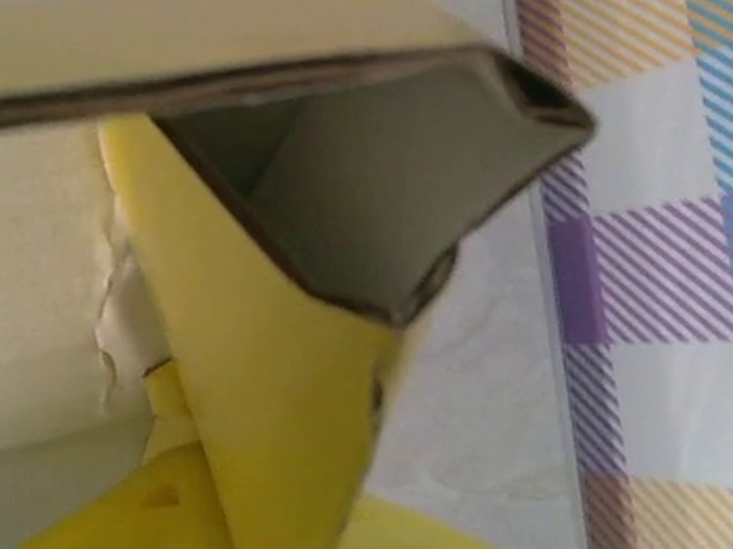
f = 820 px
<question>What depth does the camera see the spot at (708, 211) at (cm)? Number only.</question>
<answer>53.8</answer>
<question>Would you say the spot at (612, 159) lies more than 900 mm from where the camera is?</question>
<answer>Nope</answer>
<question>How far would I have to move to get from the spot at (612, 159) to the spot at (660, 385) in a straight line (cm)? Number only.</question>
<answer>15.1</answer>
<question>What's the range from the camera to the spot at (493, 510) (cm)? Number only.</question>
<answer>48.9</answer>
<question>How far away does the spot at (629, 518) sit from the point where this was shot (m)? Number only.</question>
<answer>0.595</answer>
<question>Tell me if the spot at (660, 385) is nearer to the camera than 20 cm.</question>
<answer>Nope</answer>
